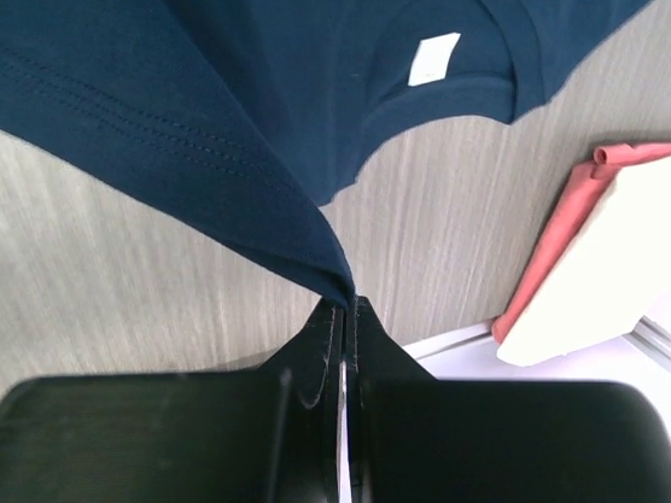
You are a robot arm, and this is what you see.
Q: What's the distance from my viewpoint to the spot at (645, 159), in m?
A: Around 0.40 m.
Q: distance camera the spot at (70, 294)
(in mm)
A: I'd say 281 mm.
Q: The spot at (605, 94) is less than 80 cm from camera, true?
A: Yes
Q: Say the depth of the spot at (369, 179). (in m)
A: Approximately 0.33 m.
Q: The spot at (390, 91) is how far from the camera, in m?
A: That's 0.29 m.
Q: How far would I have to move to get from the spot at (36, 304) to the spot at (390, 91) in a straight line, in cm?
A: Roughly 24 cm.
